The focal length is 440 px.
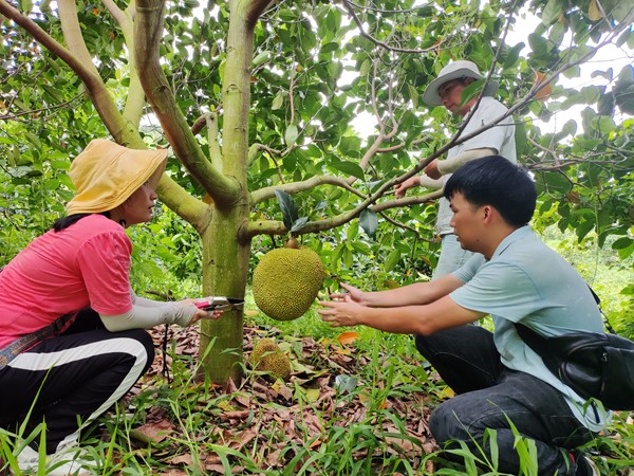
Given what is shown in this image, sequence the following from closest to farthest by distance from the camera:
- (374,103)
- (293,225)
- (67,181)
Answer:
(293,225) → (374,103) → (67,181)

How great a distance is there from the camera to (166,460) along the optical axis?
1.30 m

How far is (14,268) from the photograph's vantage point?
1356 mm

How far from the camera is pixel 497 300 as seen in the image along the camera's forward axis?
126 cm

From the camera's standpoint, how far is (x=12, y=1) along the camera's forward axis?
2.35m

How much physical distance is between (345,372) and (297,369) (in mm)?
253

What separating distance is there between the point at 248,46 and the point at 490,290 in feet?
4.53

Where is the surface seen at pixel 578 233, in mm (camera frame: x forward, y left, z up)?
(2102, -1251, 23)

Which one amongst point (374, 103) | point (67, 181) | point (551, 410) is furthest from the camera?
point (67, 181)

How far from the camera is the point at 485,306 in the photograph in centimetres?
126

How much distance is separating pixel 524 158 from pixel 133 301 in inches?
64.3

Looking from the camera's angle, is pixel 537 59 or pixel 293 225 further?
pixel 293 225

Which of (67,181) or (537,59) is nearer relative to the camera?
(537,59)

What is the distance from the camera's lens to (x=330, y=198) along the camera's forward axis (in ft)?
6.24

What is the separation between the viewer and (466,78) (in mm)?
2027

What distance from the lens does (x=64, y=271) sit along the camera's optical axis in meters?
1.32

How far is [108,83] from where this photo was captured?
2.88 m

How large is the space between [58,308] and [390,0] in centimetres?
181

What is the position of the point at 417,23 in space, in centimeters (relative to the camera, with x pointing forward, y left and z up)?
(256, -59, 125)

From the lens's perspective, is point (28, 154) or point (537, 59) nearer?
point (537, 59)

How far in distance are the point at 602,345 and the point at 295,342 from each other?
145 cm

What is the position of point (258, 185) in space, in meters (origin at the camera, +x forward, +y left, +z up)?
(2.43, 0.32, 0.29)

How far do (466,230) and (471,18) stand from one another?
103 cm
